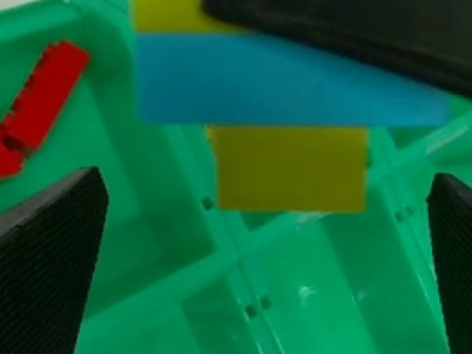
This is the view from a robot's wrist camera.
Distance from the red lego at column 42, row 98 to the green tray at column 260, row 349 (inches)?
7.2 inches.

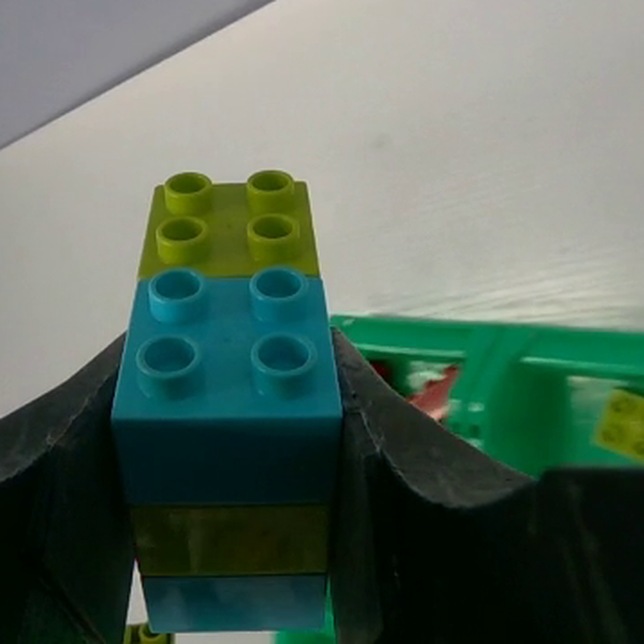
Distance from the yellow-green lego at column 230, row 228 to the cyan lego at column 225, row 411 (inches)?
1.8 inches.

